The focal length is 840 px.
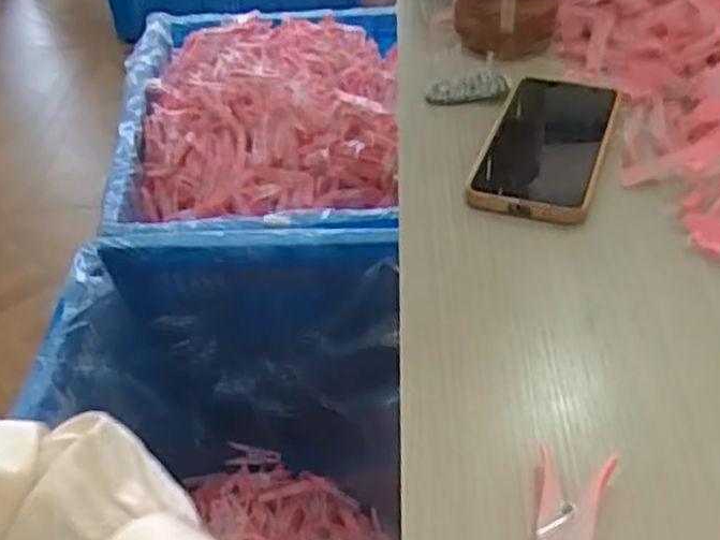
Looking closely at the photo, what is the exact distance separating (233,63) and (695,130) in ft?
2.925

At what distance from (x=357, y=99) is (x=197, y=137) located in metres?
0.244

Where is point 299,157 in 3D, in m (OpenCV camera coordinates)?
(-0.077, -0.147, 1.163)

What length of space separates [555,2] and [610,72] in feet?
0.268

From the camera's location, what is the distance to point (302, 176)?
3.882 feet

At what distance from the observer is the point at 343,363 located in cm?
105.7

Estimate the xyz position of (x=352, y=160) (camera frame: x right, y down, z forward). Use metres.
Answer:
(-0.007, -0.153, 1.241)

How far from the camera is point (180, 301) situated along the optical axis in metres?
1.096

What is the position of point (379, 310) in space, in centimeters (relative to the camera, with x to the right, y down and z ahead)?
(2.6, 5.2, 103.7)

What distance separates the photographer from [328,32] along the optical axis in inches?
56.45

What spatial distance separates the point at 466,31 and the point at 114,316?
543 millimetres

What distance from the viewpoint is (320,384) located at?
3.523ft

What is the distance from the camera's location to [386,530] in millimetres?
1071

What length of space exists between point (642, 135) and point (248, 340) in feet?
2.154

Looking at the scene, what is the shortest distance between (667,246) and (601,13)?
26.8 centimetres

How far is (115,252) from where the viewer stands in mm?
1071

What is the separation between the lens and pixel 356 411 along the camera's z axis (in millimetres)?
1028

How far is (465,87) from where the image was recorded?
62.0 centimetres
